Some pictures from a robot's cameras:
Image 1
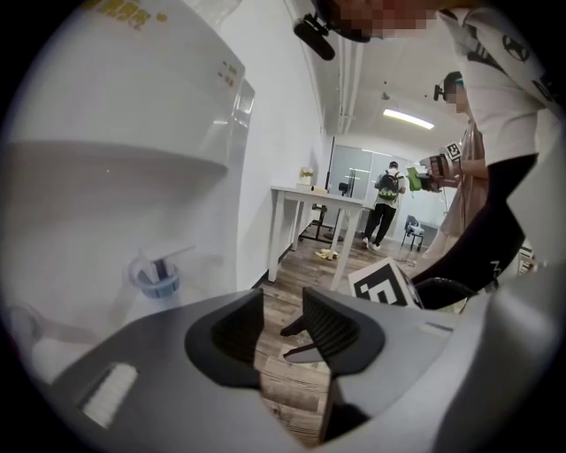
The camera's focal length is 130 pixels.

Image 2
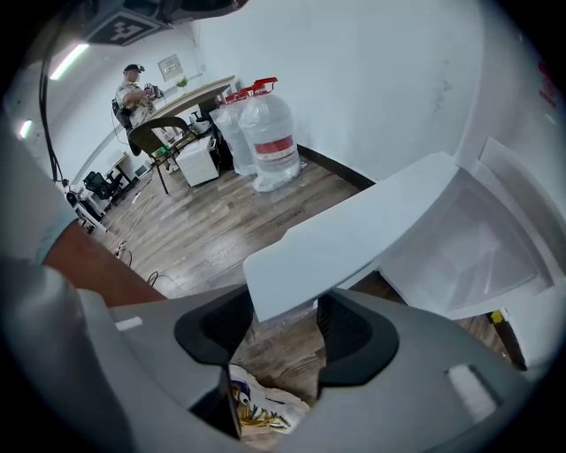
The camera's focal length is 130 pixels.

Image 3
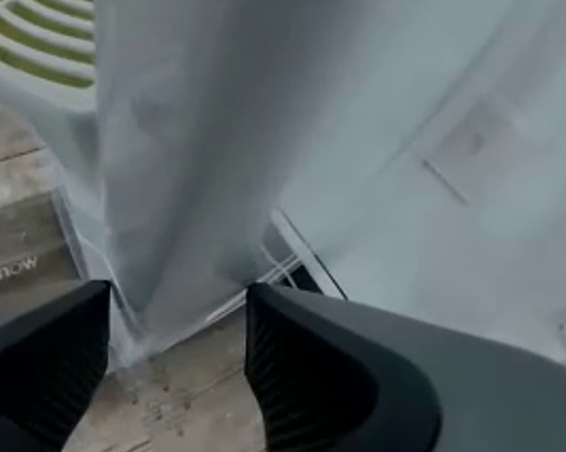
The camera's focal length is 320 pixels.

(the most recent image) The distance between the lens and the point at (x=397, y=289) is 0.38 meters.
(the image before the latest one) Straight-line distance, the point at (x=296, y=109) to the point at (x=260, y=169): 0.43 meters.
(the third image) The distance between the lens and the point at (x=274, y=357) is 0.09 meters.
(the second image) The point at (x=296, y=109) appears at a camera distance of 0.65 meters.
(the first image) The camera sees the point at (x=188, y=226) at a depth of 0.09 meters.
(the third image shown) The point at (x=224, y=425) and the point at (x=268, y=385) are 0.39 meters apart.
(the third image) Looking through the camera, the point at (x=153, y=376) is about 0.40 meters away.
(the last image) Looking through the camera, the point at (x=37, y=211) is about 0.40 meters away.
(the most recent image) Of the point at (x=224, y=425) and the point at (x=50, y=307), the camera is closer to the point at (x=50, y=307).
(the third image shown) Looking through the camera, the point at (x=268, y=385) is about 0.10 meters away.
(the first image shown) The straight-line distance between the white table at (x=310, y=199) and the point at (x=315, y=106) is 1.66 meters.
